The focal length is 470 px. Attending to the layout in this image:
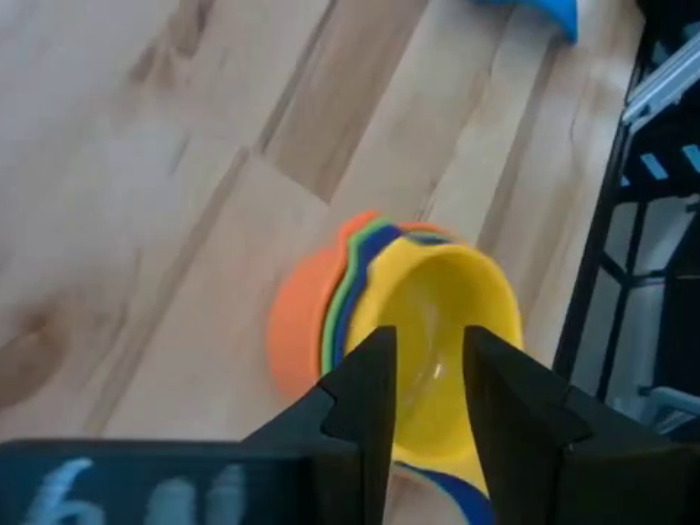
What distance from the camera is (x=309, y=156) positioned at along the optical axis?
206 mm

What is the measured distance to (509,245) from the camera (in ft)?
0.894

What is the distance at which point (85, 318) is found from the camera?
16.1 cm

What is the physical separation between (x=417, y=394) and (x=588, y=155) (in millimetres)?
237

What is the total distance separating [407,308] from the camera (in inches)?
7.22

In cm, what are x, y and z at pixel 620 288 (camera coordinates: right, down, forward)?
(114.4, 10.8, 189.8)

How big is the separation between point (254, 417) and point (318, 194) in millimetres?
95

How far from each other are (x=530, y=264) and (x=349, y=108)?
0.147m

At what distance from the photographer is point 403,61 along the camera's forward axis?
0.236m

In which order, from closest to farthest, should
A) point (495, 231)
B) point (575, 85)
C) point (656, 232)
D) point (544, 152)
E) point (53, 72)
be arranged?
1. point (53, 72)
2. point (495, 231)
3. point (544, 152)
4. point (575, 85)
5. point (656, 232)

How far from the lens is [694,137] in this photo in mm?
456

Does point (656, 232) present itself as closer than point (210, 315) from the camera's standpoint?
No

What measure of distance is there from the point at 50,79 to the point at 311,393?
14.7 cm

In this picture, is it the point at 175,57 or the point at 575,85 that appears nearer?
the point at 175,57

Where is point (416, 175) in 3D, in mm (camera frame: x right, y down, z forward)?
(34, -44, 237)

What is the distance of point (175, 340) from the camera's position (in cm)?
17.5

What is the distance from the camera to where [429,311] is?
0.611 feet

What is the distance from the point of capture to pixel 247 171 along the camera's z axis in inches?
7.54

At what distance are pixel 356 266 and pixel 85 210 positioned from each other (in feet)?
0.299

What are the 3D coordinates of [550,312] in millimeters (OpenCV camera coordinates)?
(128, 32, 291)

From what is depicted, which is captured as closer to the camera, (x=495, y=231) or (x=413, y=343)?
(x=413, y=343)

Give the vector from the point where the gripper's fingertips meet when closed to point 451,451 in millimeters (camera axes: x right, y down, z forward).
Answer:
(15, 45, 51)

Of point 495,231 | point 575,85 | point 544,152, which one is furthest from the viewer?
point 575,85

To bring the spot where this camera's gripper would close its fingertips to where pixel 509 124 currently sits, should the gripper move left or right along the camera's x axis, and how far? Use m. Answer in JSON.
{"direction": "right", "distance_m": 0.076}

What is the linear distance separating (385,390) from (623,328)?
2236 mm

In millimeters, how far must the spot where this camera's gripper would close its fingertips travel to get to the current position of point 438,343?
83

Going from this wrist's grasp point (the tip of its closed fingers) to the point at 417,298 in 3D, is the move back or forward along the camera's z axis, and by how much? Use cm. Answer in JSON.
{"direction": "forward", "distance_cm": 7.5}
